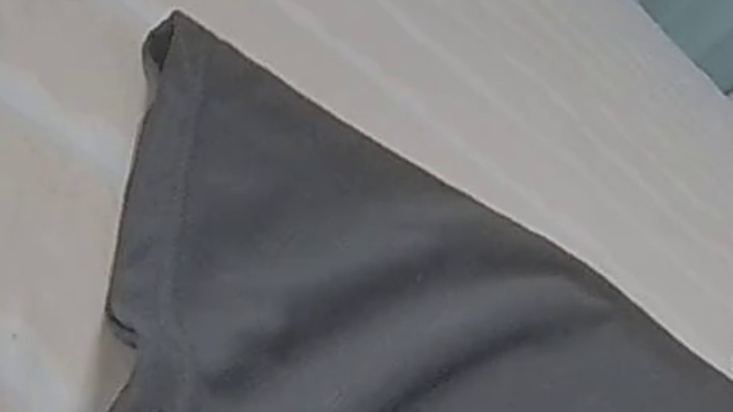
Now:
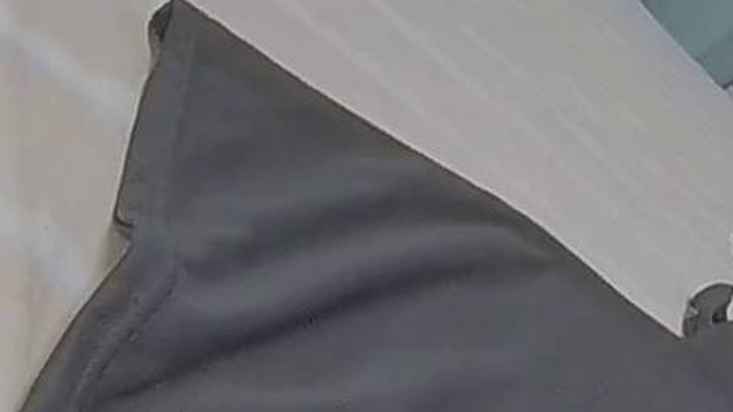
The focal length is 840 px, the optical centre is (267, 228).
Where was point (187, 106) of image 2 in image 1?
[195, 151]
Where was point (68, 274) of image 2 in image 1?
[49, 406]
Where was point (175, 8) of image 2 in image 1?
[176, 26]
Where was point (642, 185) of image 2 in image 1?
[678, 209]
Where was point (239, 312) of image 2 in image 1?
out of view
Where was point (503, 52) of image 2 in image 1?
[530, 68]
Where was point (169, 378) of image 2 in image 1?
out of view
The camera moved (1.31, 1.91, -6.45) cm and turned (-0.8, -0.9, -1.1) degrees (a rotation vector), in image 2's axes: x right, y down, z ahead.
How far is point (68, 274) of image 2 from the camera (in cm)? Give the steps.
Match in image 1: (49, 406)
Lens distortion: small
Corrected for the turn = (49, 406) rotated by (0.8, 0.9, 1.1) degrees = (60, 389)
Disparity in y = 389 - 274 = 115 px
Pixels from centre = 389 - 228 = 161 px
Depth = (focal length × move down - pixels from centre × move ahead) / disparity = (840 × 1.91 - 161 × (-6.45)) / 115 = (1604.4 - (-1038.45)) / 115 = 2642.85 / 115 = 23.0 cm
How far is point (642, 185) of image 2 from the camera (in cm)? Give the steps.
Match in image 1: (678, 209)
Lens distortion: too large to triangulate
Estimated depth ≈ 66.7 cm
